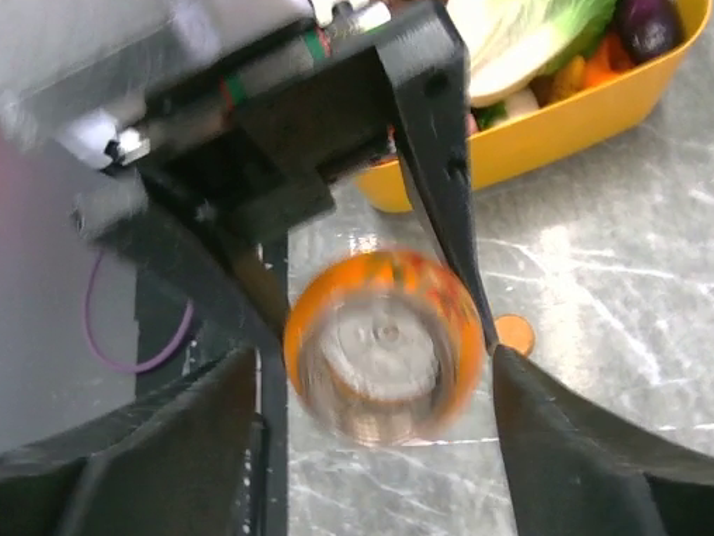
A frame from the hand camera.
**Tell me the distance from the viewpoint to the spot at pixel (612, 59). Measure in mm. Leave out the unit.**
440

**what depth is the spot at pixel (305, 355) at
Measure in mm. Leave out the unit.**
164

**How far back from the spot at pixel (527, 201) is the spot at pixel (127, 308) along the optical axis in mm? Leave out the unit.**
77

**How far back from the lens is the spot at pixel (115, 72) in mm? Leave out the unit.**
101

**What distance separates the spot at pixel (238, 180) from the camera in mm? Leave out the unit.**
169

